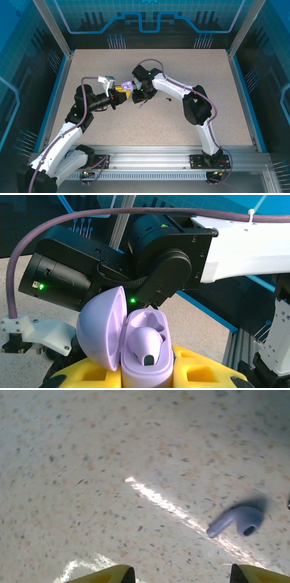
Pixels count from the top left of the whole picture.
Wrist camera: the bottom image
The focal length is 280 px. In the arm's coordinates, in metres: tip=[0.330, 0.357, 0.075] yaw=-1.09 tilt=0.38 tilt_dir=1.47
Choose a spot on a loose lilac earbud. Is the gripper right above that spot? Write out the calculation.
Loose lilac earbud: pixel (238, 520)
Spot straight below the gripper: (218, 510)
Error right in the picture: about 0.012 m
Error up in the picture: about 0.001 m
Picture right, in the arm's axes = (cos(yaw), sin(yaw)) = (cos(-1.09), sin(-1.09)) = (0.462, -0.887)
Picture up, in the arm's axes = (-sin(yaw), cos(yaw)) = (0.887, 0.462)
Move = error right * picture right + error up * picture up = 0.012 * (0.462, -0.887) + 0.001 * (0.887, 0.462) = (0.006, -0.010) m
Goal = tip + move = (0.330, 0.357) + (0.006, -0.010) = (0.336, 0.347) m
Length of the move = sqrt(0.006^2 + (-0.010)^2) = 0.012 m
Lined up (within 0.02 m)? 0.012 < 0.02, so yes
